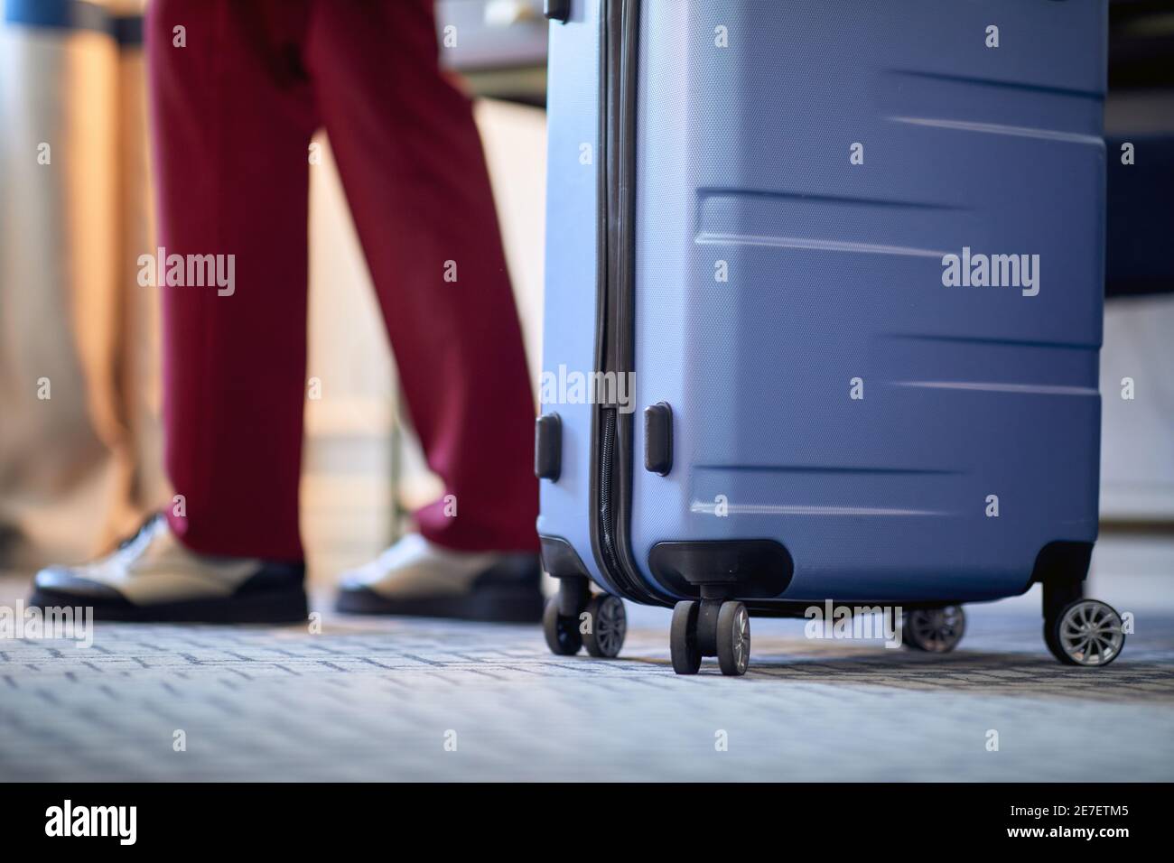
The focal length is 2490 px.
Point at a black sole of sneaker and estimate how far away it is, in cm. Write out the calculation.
Pixel: (192, 608)
Edge pixels: (28, 604), (308, 611)
Span in pixels = sqrt((308 - 28)**2 + (611 - 604)**2) = 280 px
True span ~ 25.4 cm
Distance from the camera = focal length * true span / span in pixels = 2490 * 25.4 / 280 = 225.9 cm
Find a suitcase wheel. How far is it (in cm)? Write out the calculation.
Pixel: (587, 627)
Edge pixels: (543, 631), (627, 624)
Span in pixels = sqrt((627 - 543)**2 + (631 - 624)**2) = 84 px
True span ~ 6.7 cm
Distance from the camera = focal length * true span / span in pixels = 2490 * 6.7 / 84 = 198.6 cm
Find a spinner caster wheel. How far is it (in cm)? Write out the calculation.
Pixel: (711, 635)
Edge pixels: (669, 633), (750, 637)
Span in pixels = sqrt((750 - 669)**2 + (637 - 633)**2) = 81 px
True span ~ 5.9 cm
Distance from the camera = focal length * true span / span in pixels = 2490 * 5.9 / 81 = 181.4 cm
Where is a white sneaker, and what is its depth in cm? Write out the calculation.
Pixel: (175, 585)
Edge pixels: (34, 578), (304, 589)
Span in pixels = sqrt((304 - 34)**2 + (589 - 578)**2) = 270 px
True span ~ 24.6 cm
Distance from the camera = focal length * true span / span in pixels = 2490 * 24.6 / 270 = 226.9 cm
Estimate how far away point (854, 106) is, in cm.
186.4
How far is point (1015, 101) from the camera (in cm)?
194.4
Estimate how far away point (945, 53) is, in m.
1.906
